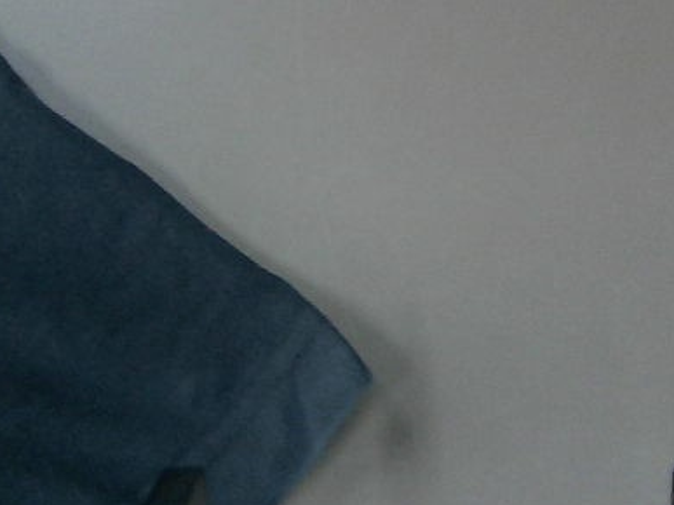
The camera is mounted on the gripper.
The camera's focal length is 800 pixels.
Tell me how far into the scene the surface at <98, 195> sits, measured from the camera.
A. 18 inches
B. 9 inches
B
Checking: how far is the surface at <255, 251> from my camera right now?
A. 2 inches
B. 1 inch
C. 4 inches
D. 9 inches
D
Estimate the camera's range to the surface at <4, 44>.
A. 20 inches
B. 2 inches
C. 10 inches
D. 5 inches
C
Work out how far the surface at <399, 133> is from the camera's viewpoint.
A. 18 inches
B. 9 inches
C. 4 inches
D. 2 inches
B
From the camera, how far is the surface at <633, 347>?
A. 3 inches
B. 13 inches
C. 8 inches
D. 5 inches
C
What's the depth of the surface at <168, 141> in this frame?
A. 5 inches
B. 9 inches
B
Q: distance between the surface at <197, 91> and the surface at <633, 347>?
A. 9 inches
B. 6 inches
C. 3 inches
B
